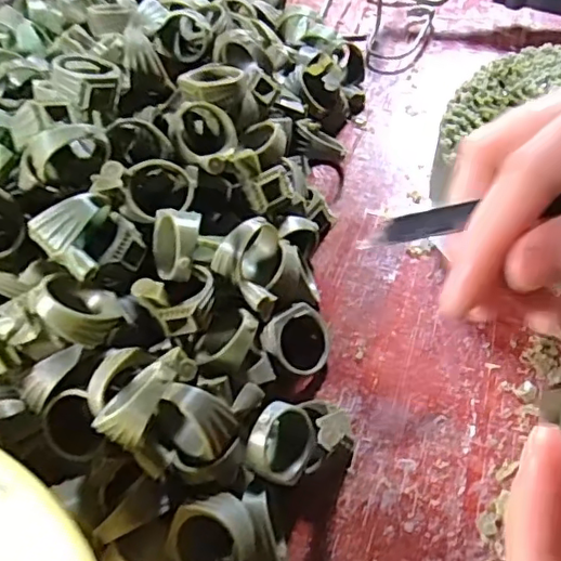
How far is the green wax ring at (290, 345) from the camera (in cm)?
25.0
